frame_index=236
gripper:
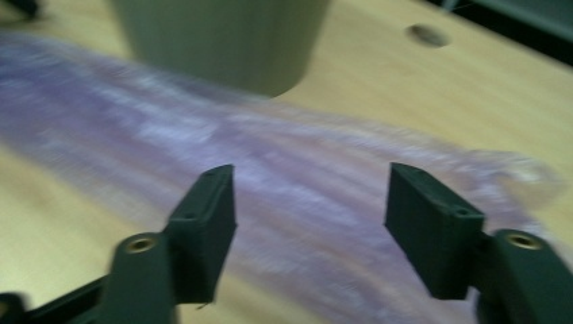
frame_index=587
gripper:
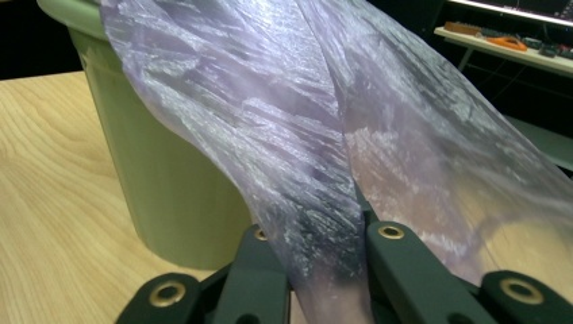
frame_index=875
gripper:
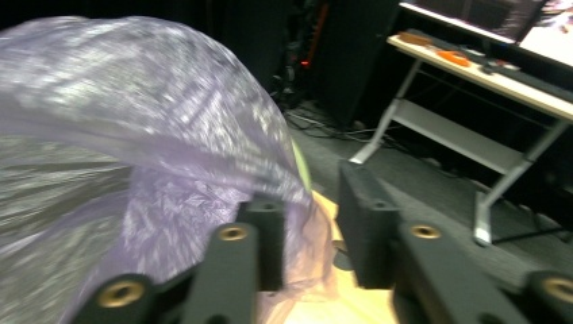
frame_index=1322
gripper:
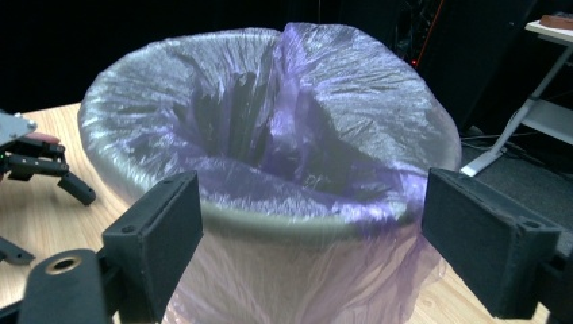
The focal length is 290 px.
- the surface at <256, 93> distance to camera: 25.6 cm.
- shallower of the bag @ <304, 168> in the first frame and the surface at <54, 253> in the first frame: The surface at <54, 253> in the first frame.
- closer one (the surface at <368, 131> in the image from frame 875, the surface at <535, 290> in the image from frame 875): The surface at <535, 290> in the image from frame 875.
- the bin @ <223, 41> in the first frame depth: 18.8 cm.
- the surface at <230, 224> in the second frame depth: 22.0 cm.
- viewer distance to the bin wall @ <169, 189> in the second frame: 19.1 cm.
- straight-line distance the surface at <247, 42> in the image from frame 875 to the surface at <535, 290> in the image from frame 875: 157.9 cm.
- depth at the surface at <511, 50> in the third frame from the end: 117.5 cm.
